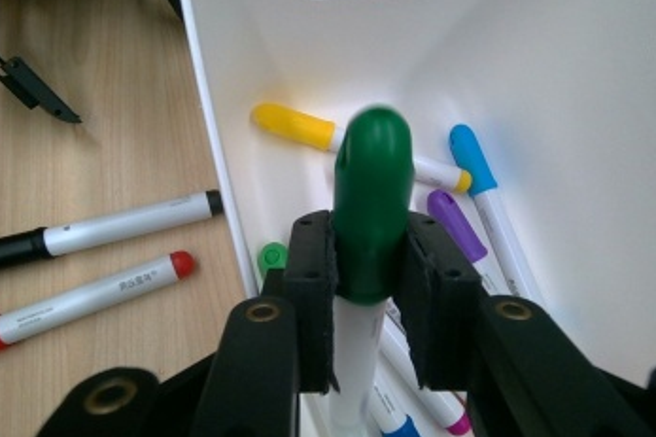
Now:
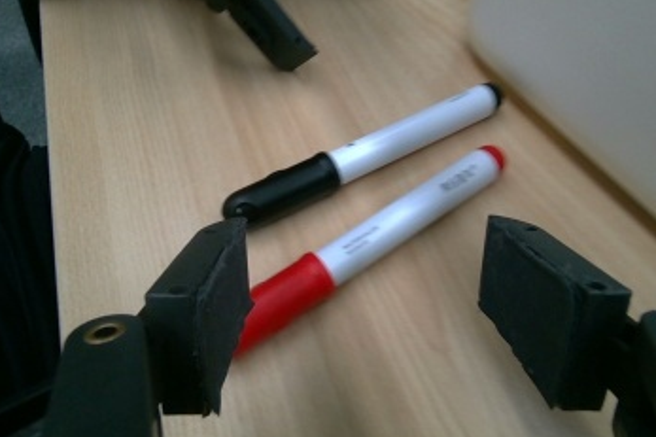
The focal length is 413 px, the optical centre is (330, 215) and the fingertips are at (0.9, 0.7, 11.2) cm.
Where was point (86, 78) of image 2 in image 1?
out of view
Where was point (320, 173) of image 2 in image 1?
[29, 247]
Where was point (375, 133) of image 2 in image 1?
[92, 220]
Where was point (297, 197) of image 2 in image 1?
[8, 262]
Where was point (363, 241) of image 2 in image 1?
[37, 317]
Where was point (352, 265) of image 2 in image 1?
[22, 333]
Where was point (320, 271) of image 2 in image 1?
out of view
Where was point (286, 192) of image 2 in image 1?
out of view
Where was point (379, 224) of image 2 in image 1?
[54, 306]
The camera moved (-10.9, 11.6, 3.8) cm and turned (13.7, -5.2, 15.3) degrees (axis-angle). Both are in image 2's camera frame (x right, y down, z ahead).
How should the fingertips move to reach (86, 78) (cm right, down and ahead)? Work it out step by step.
In image 1: out of view, so can't triangulate
Depth by eye ≈ 21.1 cm
Right of the camera ≈ -12.6 cm
Down from the camera ≈ -7.1 cm
Offset = (right, down, depth) - fingertips = (-12.6, -7.1, 21.1) - (0.9, 0.7, 11.2) = (-13.5, -7.8, 9.9) cm
If I closed now, would that point be between the fingertips? no
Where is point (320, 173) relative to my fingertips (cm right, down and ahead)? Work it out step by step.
In image 1: (29, 247)
Lens distortion: small
Without the rotation = (29, 247) rotated by (-13.7, 5.2, -15.3) degrees = (96, 420)
Parallax in y = 420 - 173 = 247 px
Pixels from centre = 420 - 215 = 205 px
Depth = (focal length * move down - pixels from centre * move ahead) / parallax = (413 * 11.6 - 205 * 3.8) / 247 = (4790.8 - 779) / 247 = 4011.8 / 247 = 16.2 cm
Right of the camera = (x - centre x) * depth / focal length = (320 - 330) * 16.2 / 413 = -0.4 cm
Down from the camera = (y - centre y) * depth / focal length = (173 - 215) * 16.2 / 413 = -1.6 cm
Offset = (right, down, depth) - fingertips = (-0.4, -1.6, 16.2) - (0.9, 0.7, 11.2) = (-1.3, -2.3, 5.0) cm
If I closed now, would that point be between the fingertips? no
